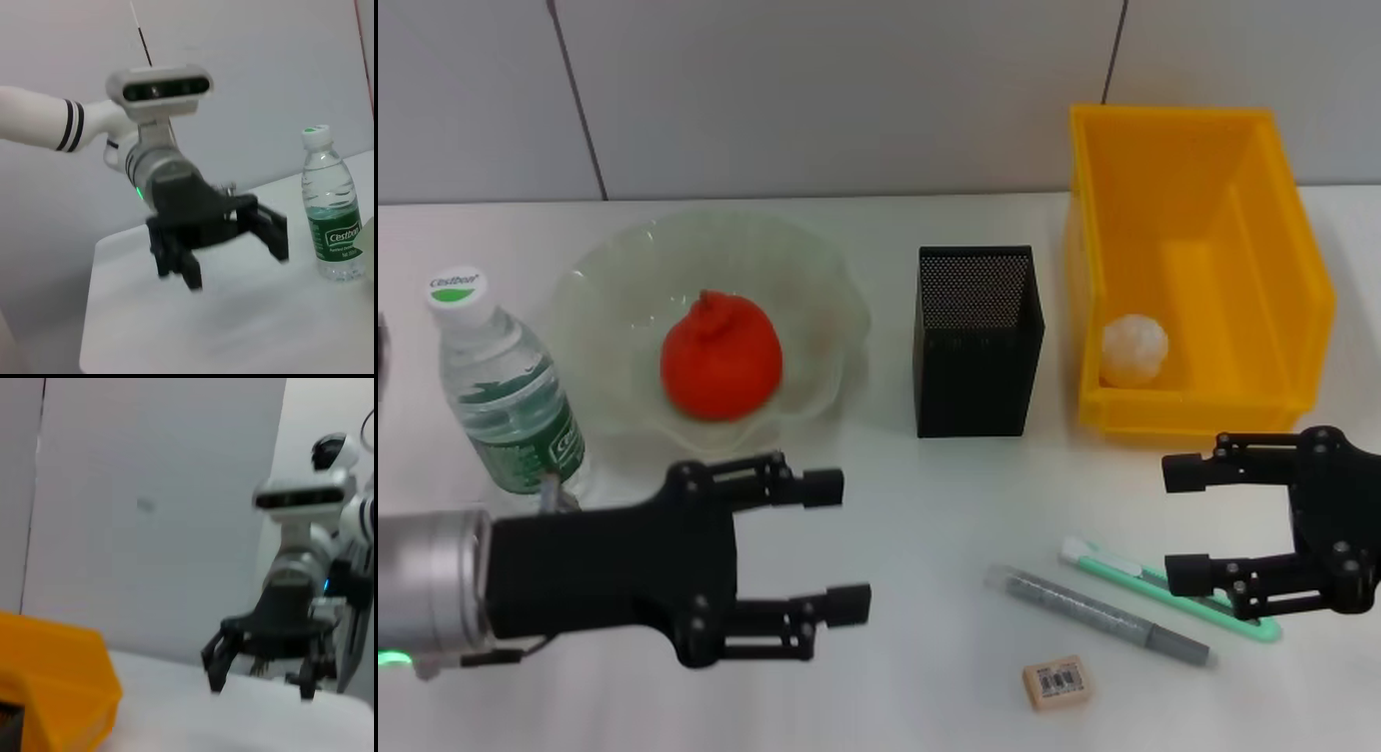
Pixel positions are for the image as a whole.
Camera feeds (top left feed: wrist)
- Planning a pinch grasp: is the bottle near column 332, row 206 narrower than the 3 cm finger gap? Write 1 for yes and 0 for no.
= 0
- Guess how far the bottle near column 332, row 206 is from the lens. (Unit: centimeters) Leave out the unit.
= 51.5
